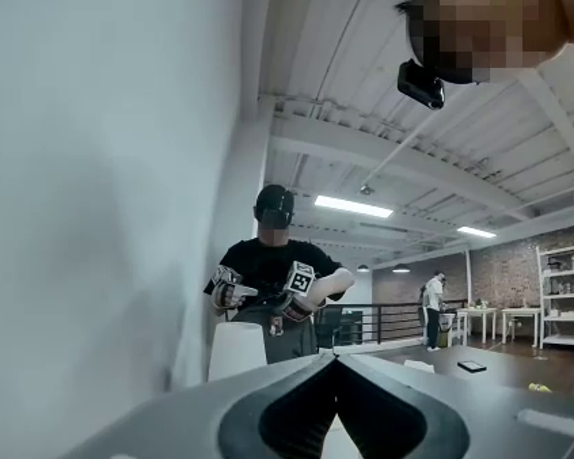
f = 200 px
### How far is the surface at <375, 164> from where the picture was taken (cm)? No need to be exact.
222 cm.

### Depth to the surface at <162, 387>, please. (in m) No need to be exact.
It's 0.57 m away.

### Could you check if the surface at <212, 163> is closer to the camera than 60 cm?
no

